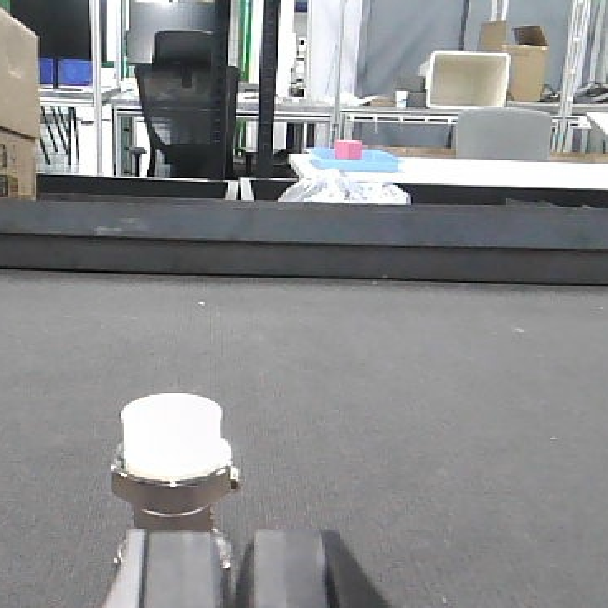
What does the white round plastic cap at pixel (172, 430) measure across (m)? 0.04 meters
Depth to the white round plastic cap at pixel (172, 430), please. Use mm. 310 millimeters
